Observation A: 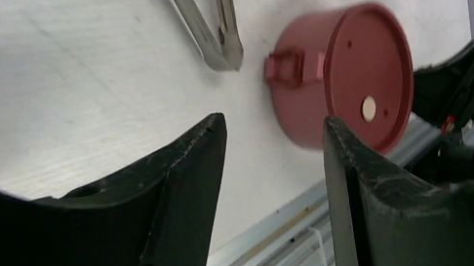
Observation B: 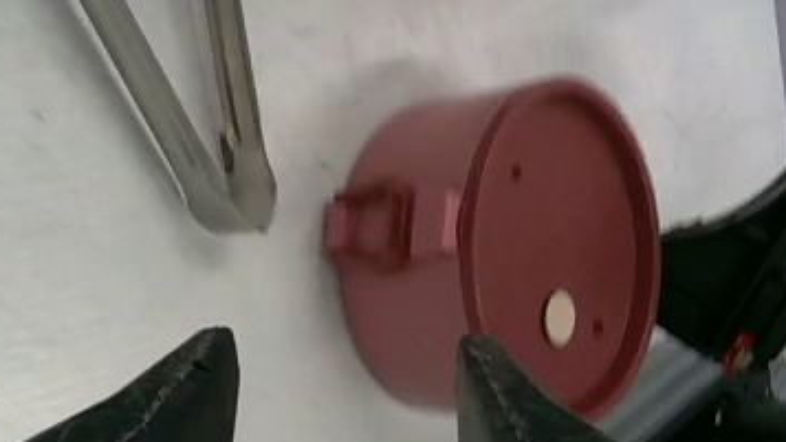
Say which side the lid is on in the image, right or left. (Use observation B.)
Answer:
Right.
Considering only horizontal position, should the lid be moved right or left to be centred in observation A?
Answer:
Left.
